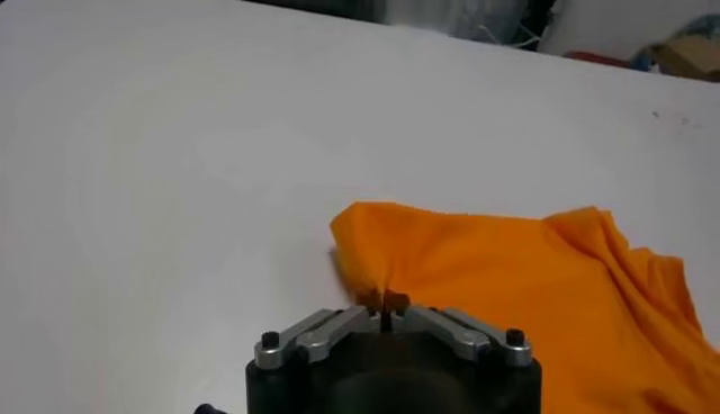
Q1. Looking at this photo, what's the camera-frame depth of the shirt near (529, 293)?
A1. 10.9 in

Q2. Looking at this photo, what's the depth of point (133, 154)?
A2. 11.8 in

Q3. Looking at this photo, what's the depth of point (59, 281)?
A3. 8.7 in

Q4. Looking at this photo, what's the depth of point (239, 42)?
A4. 17.6 in

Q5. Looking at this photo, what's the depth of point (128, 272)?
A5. 9.2 in

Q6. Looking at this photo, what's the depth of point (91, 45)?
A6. 15.1 in

